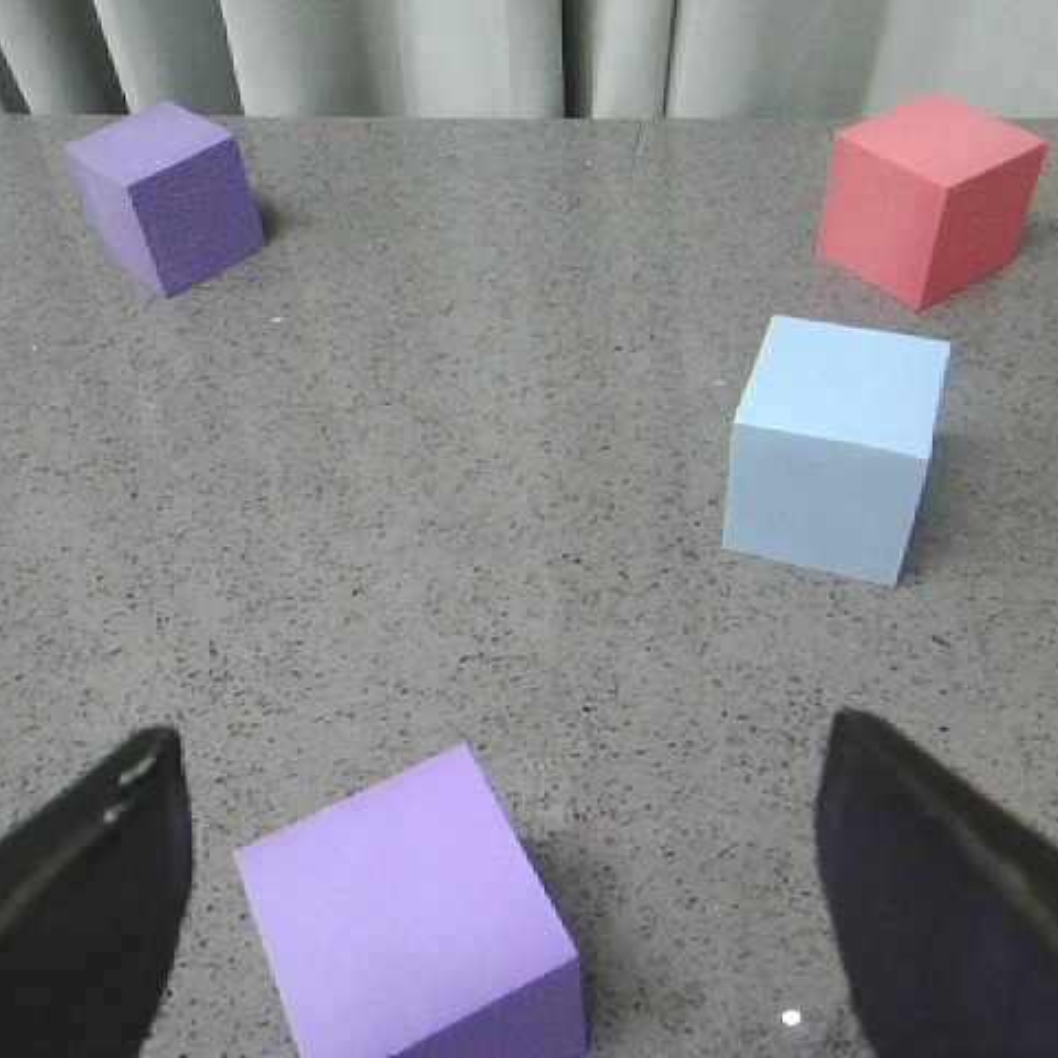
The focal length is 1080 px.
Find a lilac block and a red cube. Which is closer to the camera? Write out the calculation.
Lilac block: pixel (417, 942), depth ≈ 23.7 cm
Red cube: pixel (933, 177), depth ≈ 44.0 cm
Depths: 23.7 < 44.0
Answer: lilac block
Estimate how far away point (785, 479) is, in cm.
35.7
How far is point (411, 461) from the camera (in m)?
0.432
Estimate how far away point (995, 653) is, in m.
0.349
